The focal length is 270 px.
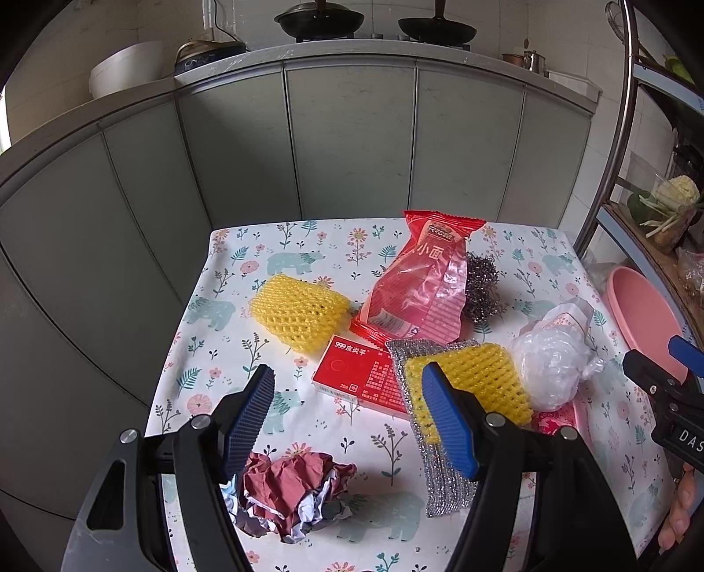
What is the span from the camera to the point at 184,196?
2.488ft

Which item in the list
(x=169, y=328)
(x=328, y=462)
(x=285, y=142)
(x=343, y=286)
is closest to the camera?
(x=328, y=462)

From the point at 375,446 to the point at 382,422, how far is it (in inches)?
0.75

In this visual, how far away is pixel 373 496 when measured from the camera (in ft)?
0.470

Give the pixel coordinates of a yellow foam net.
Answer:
(299, 313)

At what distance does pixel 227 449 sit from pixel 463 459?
0.232 ft

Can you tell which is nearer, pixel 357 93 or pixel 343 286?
pixel 343 286

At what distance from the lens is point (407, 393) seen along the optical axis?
6.17 inches

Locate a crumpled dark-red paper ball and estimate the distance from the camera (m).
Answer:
(291,493), 0.113 m

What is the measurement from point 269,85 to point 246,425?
889 mm

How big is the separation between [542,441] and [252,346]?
0.725 feet

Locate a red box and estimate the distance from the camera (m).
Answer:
[357,374], 0.182 m

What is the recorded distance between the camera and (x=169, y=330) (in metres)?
0.700

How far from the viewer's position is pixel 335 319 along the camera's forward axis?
8.80 inches

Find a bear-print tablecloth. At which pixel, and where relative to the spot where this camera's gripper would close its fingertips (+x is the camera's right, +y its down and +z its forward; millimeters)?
[308,260], offset (-47, -78, 170)

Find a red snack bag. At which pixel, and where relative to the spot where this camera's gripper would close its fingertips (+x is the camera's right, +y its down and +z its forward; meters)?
(418,291), offset (0.060, -0.042, 0.100)

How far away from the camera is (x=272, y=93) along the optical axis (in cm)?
62.4

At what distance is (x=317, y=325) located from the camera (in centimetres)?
21.0

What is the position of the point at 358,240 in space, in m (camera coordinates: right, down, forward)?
(0.010, -0.070, 0.318)

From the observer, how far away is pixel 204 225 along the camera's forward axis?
92.0 centimetres

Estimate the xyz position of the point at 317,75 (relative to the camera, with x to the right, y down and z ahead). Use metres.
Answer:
(-0.098, -0.660, 0.594)

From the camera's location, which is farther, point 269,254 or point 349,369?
point 269,254

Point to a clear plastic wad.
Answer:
[550,370]
